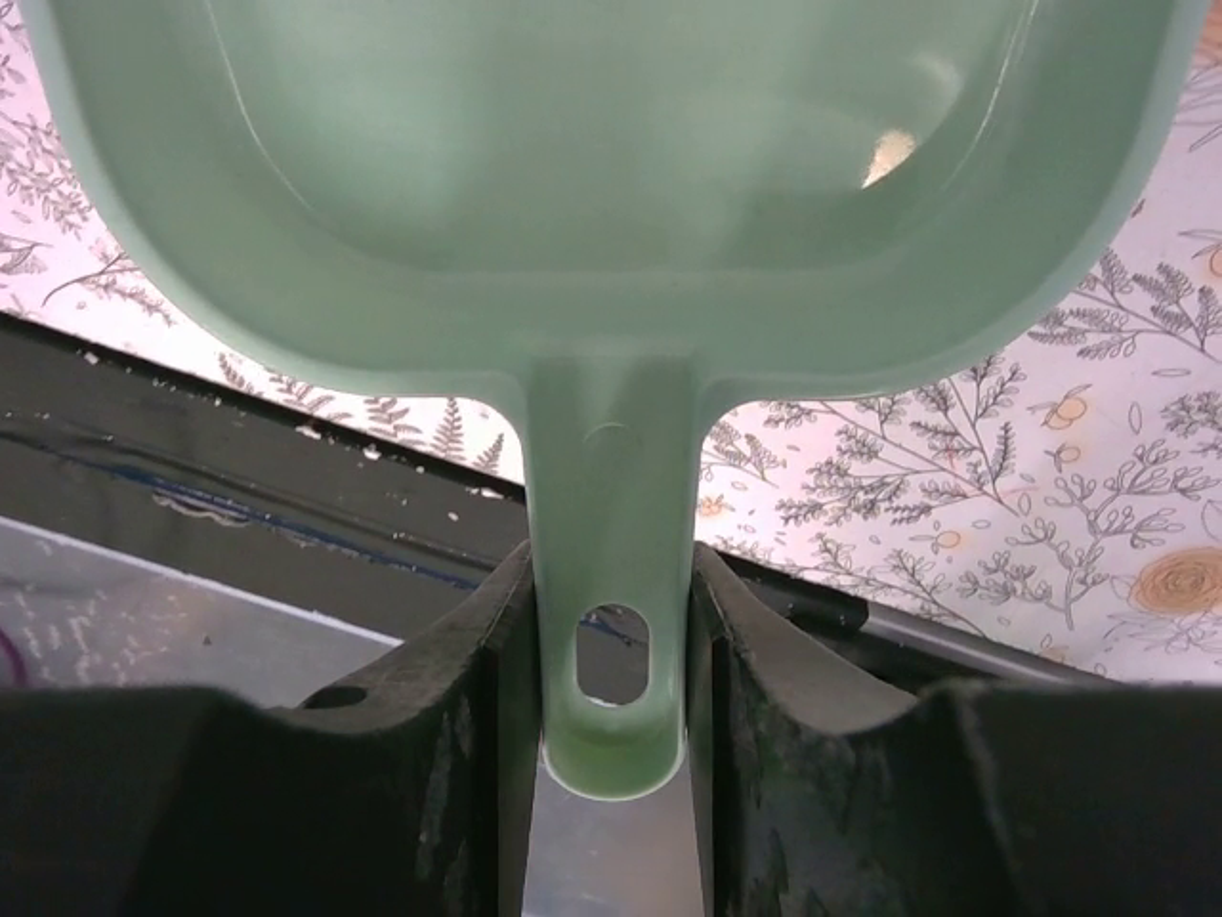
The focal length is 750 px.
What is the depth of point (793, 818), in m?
0.062
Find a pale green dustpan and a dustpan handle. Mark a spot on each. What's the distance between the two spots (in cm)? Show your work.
Pale green dustpan: pixel (613, 220), depth ≈ 11.8 cm
Dustpan handle: pixel (613, 430), depth ≈ 10.9 cm
Difference in the image plane ≈ 3.4 cm
Depth difference = 11.8 - 10.9 = 0.9 cm
Total distance = √(difference in the image plane² + depth difference²) = √(3.4² + 0.9²) = 3.5 cm
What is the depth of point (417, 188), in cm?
11.6
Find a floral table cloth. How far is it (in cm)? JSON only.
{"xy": [1024, 501], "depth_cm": 27.8}
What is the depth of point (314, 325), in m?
0.107
